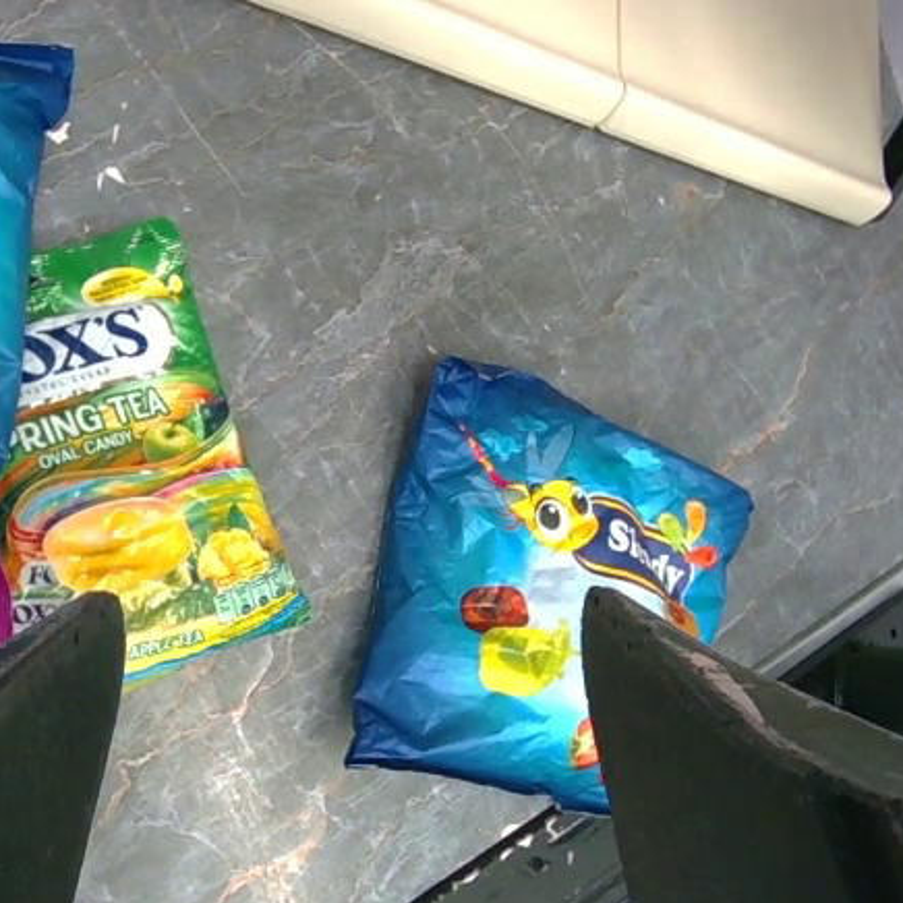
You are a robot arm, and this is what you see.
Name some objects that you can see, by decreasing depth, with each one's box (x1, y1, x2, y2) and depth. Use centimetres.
1. beige plastic tray: [251, 0, 891, 224], 52.7 cm
2. blue candy bag: [348, 358, 752, 814], 39.4 cm

